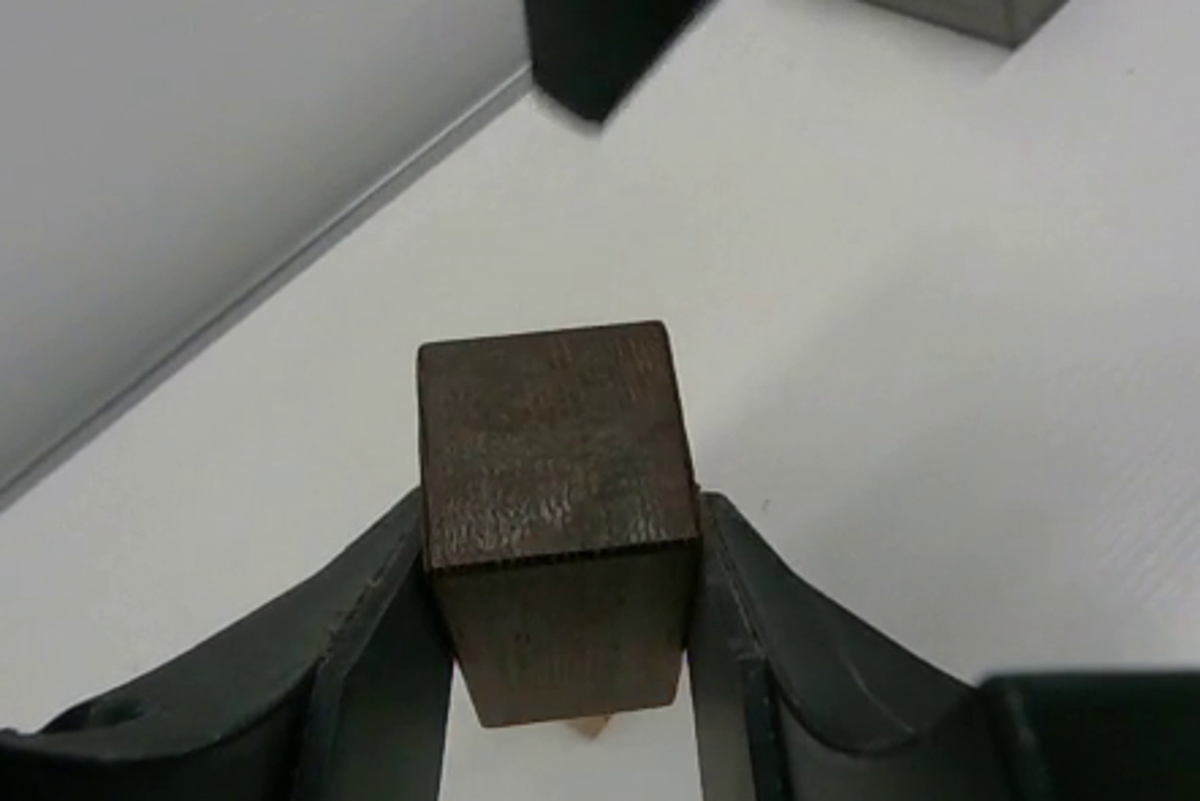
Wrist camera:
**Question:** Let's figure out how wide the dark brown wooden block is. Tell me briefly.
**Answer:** Looks like 31 millimeters.

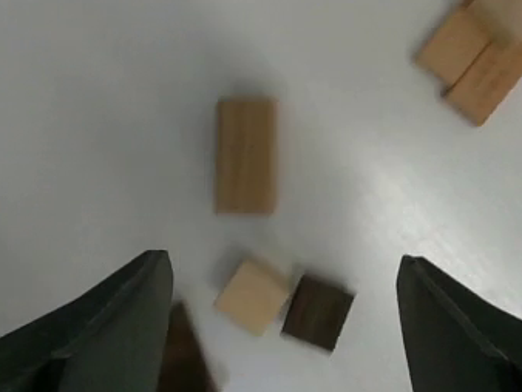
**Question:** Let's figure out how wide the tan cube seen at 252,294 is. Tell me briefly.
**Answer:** Looks like 32 millimeters.

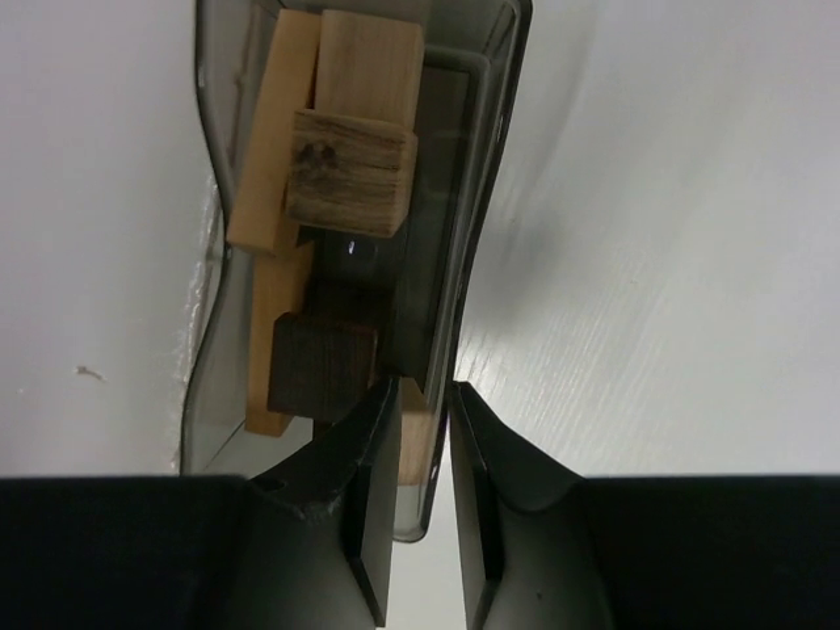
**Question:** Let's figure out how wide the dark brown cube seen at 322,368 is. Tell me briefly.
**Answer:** Looks like 30 millimeters.

